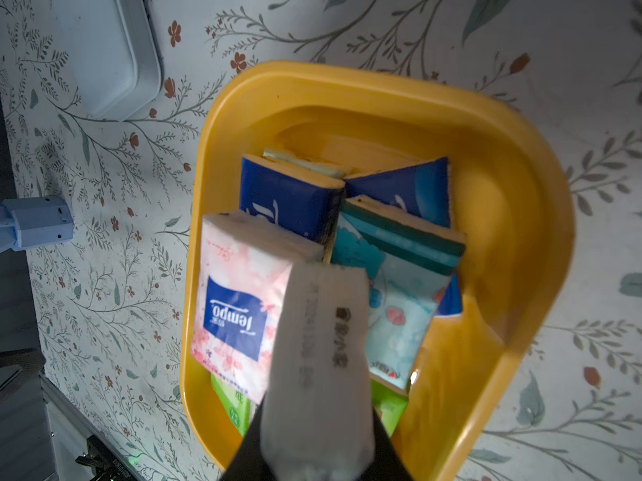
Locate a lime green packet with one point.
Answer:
[389,407]

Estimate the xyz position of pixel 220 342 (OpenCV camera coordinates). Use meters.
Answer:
(-0.050, 0.047, 0.135)

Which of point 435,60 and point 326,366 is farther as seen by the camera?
point 435,60

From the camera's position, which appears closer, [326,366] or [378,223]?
[326,366]

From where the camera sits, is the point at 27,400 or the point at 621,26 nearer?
the point at 621,26

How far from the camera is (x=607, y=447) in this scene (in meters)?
0.144

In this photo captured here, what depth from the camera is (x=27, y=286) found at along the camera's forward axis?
506 mm

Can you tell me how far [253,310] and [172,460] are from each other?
0.389 m

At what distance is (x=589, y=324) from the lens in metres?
0.136

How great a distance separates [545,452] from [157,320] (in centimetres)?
36.3

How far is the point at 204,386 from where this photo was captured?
0.202 metres

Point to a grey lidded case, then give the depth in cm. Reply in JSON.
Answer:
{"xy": [112, 54], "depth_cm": 22.2}

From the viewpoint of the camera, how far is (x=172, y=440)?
36.0 cm

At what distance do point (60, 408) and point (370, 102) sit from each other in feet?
2.572

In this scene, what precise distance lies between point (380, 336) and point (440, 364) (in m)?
0.068

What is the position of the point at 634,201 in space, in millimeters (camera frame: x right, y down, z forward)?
(139, -16, 120)

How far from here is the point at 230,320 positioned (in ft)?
0.425

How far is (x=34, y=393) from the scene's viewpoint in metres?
0.564

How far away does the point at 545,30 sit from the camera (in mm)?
124
